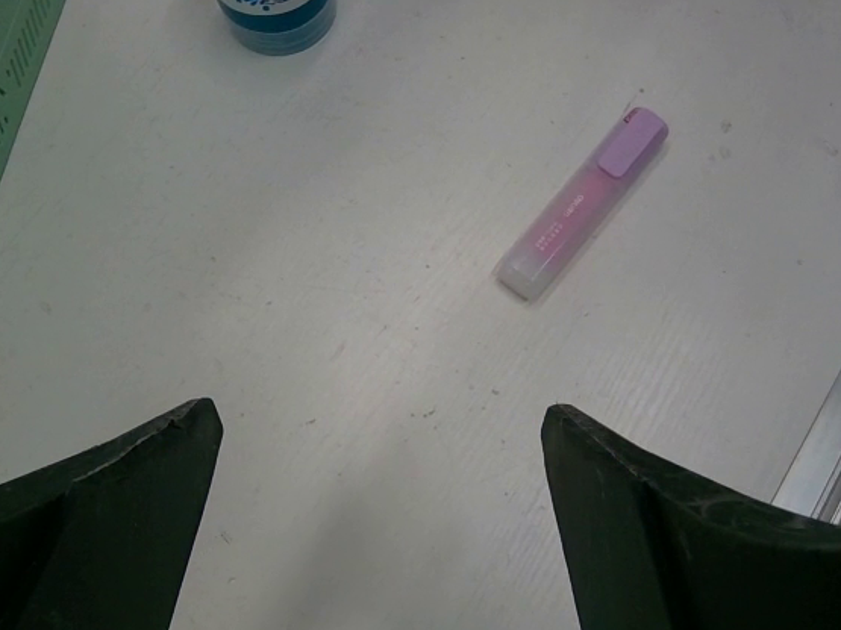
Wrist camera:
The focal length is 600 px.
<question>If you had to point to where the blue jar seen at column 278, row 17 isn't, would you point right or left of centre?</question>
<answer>right</answer>
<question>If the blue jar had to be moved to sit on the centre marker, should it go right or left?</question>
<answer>right</answer>
